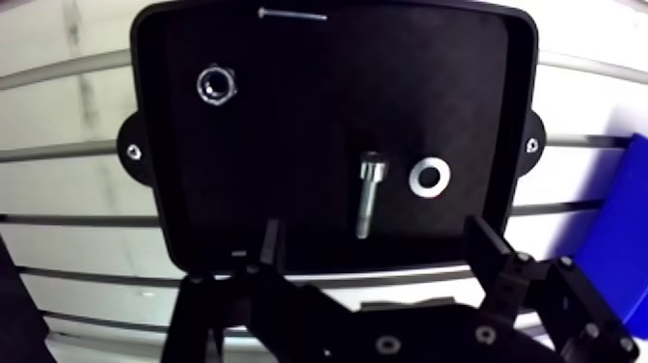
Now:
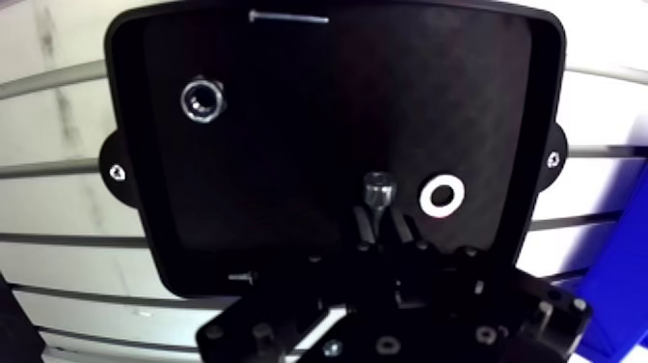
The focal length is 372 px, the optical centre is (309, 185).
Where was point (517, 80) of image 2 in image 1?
[495, 72]
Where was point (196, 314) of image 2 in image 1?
hidden
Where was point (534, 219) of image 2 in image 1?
[516, 204]
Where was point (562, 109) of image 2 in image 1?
[537, 100]
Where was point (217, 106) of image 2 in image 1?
[229, 90]
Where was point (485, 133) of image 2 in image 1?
[467, 120]
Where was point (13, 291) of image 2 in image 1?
[21, 274]
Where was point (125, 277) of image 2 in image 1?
[134, 257]
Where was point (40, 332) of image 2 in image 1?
[45, 317]
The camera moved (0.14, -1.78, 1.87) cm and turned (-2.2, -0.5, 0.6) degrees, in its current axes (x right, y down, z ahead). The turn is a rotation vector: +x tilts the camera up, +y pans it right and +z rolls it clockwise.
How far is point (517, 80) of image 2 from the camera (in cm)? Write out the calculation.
Same point in image 1: (495, 72)
Lens distortion: too large to triangulate
Depth ≈ 15.0 cm
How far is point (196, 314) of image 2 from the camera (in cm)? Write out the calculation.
Same point in image 1: hidden, so can't triangulate
Depth ≈ 22.4 cm
